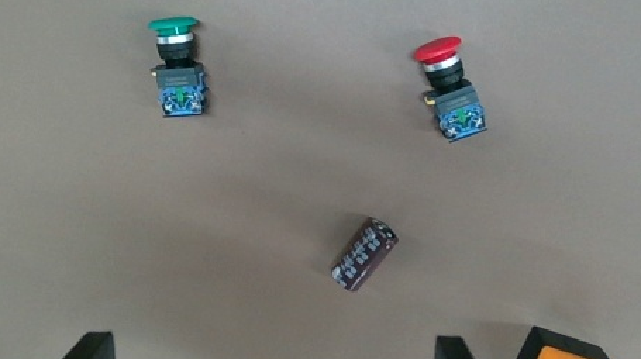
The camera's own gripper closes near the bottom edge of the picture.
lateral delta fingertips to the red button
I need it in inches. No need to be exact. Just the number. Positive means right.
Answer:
+4
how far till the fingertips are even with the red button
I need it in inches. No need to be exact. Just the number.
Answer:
10
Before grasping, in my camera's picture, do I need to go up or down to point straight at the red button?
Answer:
up
